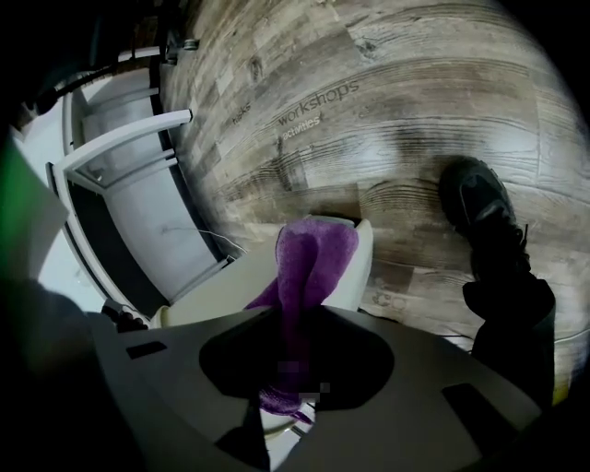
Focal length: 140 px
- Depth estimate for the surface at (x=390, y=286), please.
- Around 32.0 centimeters.
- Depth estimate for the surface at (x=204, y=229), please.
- Around 121.0 centimeters.
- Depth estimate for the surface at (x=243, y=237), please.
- Around 75.5 centimeters.
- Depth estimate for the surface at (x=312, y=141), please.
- Around 25.7 centimeters.
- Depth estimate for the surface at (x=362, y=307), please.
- Around 43.3 centimeters.
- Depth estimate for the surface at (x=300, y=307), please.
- Around 9.9 centimeters.
